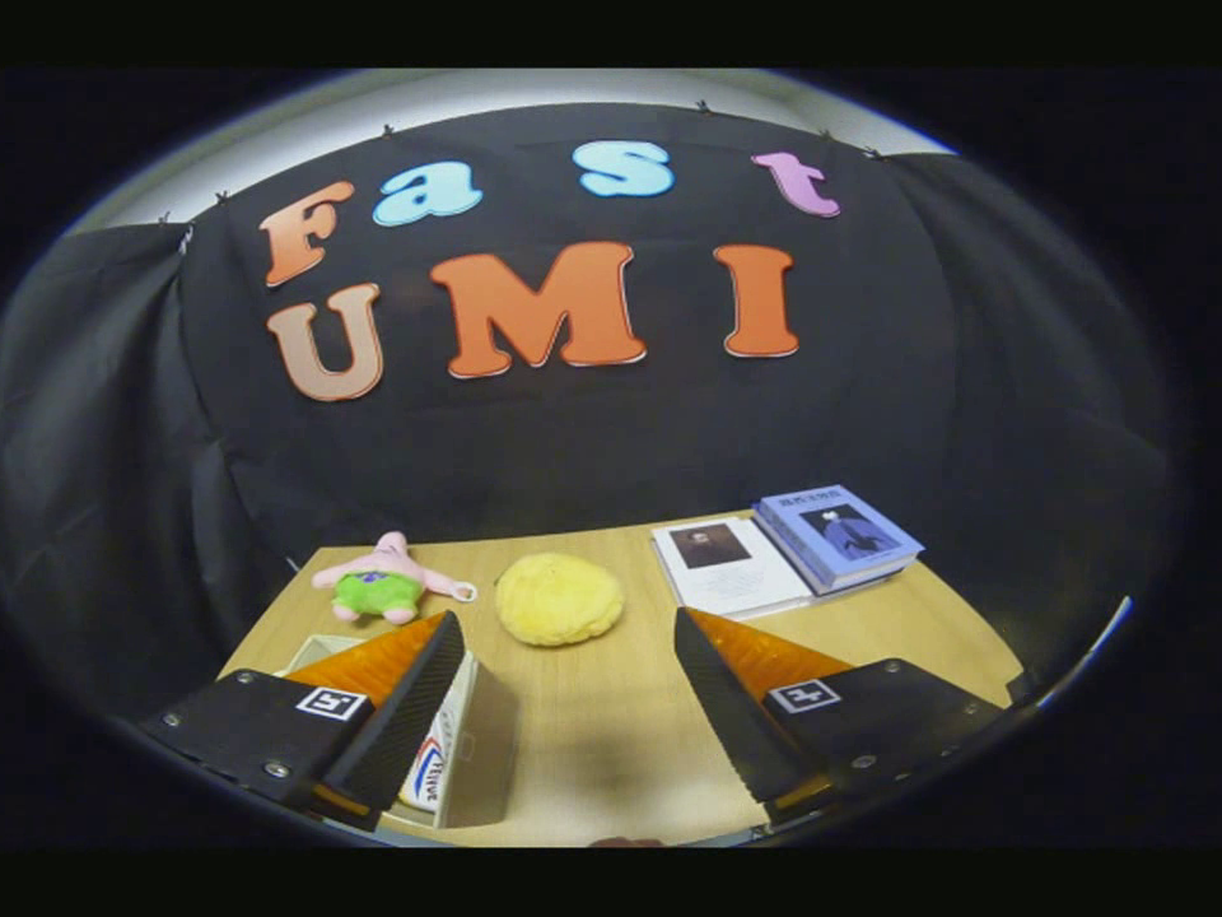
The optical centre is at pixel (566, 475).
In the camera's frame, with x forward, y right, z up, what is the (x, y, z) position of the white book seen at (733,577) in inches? (23.1, 9.9, -7.1)
